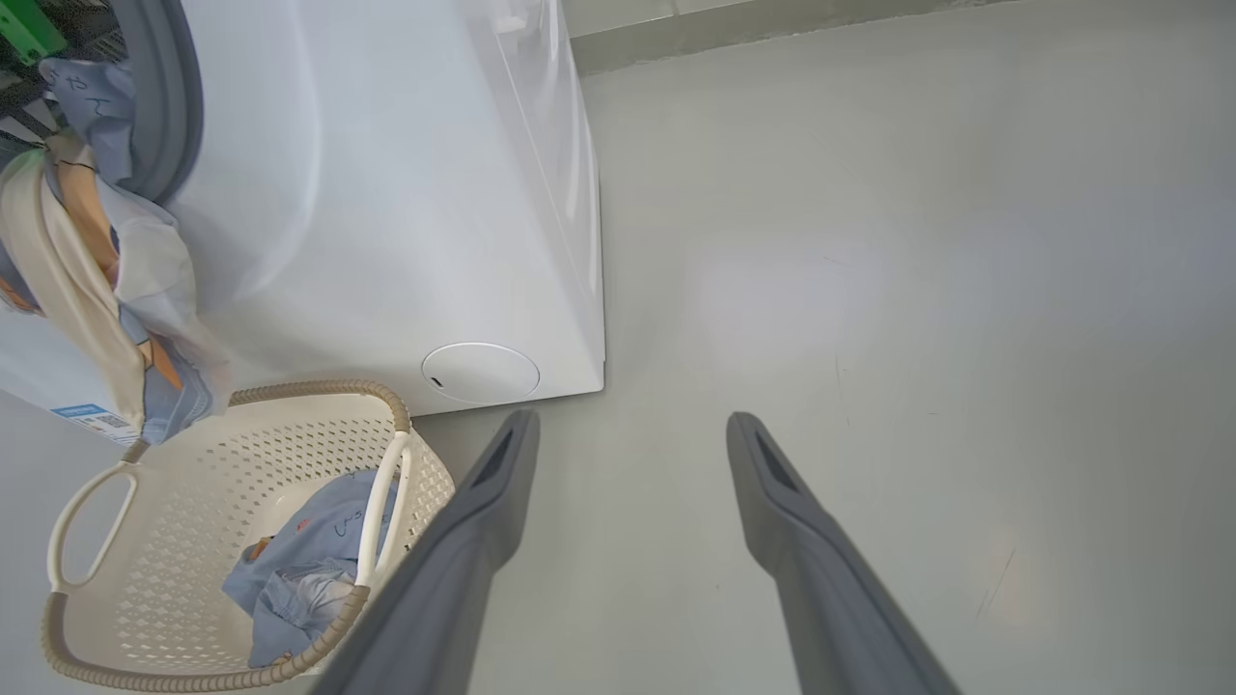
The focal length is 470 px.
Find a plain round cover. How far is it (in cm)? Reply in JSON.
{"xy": [481, 371], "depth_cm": 43.4}
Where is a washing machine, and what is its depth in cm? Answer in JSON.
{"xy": [385, 193], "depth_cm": 27.6}
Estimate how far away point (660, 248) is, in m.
0.588
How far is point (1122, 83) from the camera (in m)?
0.599
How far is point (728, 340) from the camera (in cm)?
49.7
